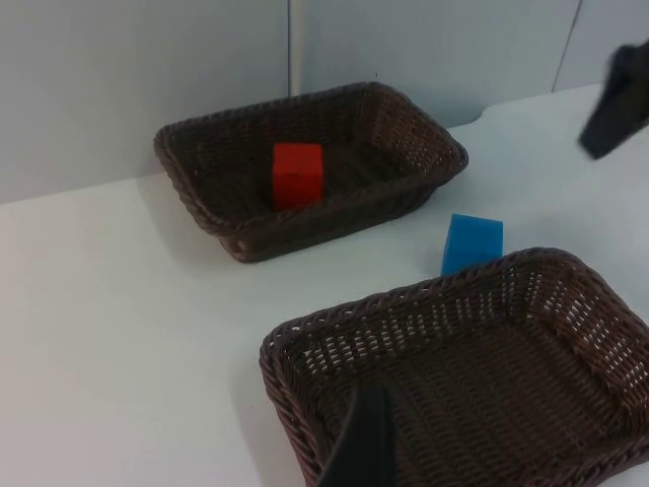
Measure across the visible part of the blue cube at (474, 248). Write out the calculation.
Real size ≈ 5.1 cm
Edge pixels: (446, 244), (502, 252)
Size in pixels = sqrt((502 - 446)^2 + (252 - 244)^2) = 57 px
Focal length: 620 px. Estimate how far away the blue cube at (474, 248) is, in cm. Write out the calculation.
Depth = focal length * real size / size in pixels = 620 * 5.1 / 57 = 55.5 cm
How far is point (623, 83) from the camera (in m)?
0.412
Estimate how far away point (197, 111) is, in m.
0.675
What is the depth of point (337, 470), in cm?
8.4
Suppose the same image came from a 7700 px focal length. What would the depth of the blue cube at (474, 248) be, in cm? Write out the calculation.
Depth = focal length * real size / size in pixels = 7700 * 5.1 / 57 = 688.9 cm
